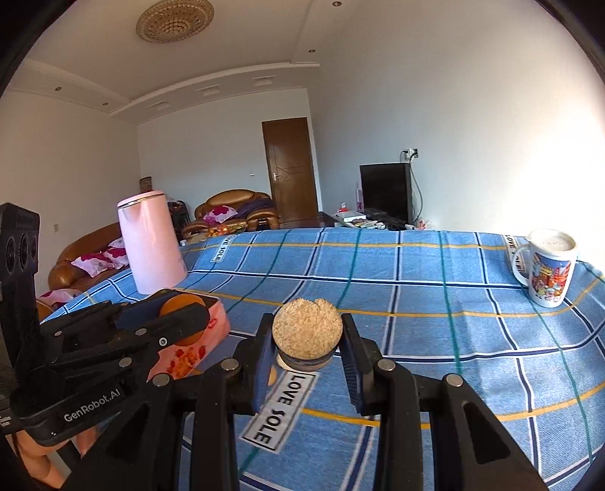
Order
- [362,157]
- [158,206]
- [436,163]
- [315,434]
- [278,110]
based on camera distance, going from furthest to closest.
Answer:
[278,110], [362,157], [436,163], [158,206], [315,434]

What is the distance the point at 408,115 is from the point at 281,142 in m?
3.17

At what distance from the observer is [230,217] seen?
3.45 metres

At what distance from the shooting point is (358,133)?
2.27 meters

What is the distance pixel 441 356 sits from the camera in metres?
0.20

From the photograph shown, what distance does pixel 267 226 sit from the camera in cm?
340.3

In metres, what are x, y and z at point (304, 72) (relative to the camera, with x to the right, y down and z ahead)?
(-0.019, -3.170, 2.981)

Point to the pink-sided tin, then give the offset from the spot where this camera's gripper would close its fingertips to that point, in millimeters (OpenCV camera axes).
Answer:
[188,351], offset (-132, 66, 94)

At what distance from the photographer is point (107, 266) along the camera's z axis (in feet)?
5.69

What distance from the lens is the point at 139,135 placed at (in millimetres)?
3257

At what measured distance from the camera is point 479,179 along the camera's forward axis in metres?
0.95

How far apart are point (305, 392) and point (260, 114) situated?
15.223ft

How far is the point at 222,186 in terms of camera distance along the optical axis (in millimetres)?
3995

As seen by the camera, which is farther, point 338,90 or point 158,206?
point 338,90

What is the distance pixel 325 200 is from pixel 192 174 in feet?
8.50

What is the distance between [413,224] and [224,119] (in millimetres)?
3904

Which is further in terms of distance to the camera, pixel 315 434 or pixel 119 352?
pixel 315 434

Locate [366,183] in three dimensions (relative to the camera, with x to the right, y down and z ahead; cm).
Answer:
(57.0, -71.6, 203.3)
